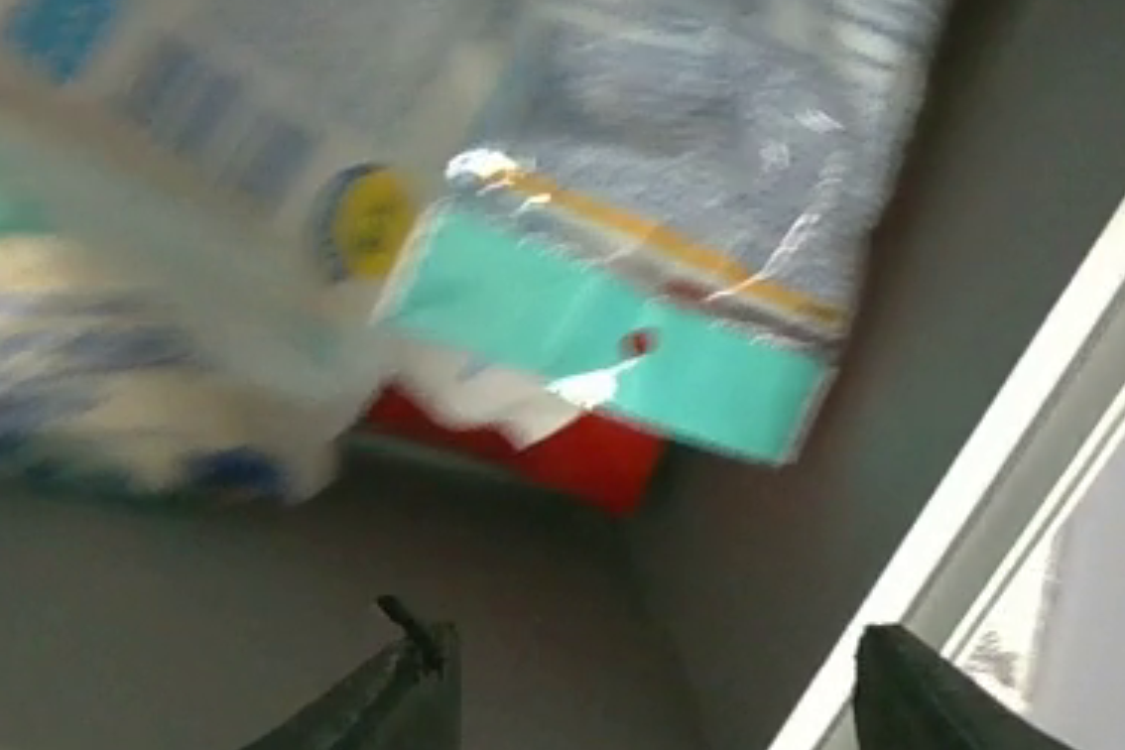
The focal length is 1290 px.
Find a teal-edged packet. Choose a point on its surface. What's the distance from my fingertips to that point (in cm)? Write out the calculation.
Where the fingertips would meet: at (657, 649), depth ≈ 14.9 cm
Teal-edged packet: at (638, 355), depth ≈ 21.0 cm
Forward = object depth − fingertip depth = 21.0 − 14.9 = 6.1 cm
Right of the fingertips ≈ -0.3 cm
Down from the fingertips ≈ -4.0 cm
Straight-line distance = √(forward² + right² + down²) = √(6.1² + (-0.3)² + (-4.0)²) = 7.3 cm
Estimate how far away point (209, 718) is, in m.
0.19
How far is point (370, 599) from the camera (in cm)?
22.9
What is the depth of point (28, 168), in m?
0.17
